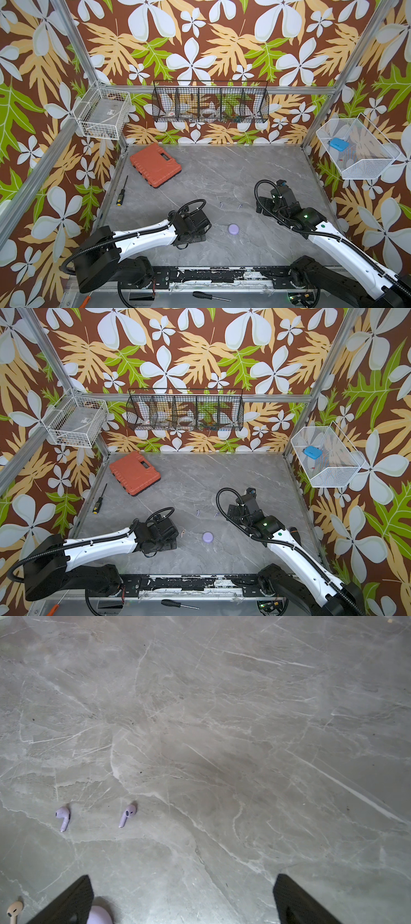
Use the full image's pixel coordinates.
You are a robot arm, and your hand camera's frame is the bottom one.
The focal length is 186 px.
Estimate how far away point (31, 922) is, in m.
0.063
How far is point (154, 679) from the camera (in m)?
0.291
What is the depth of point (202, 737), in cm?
25.3
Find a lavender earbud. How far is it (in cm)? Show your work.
Location: (64, 814)
Edge pixels: (61, 807), (67, 827)
Apparent span = √((67 − 61)² + (827 − 807)²) = 21 px
Actual span ≈ 2.9 cm
Depth = focal length × actual span ÷ apparent span = 186 × 2.9 ÷ 21 = 25.7 cm
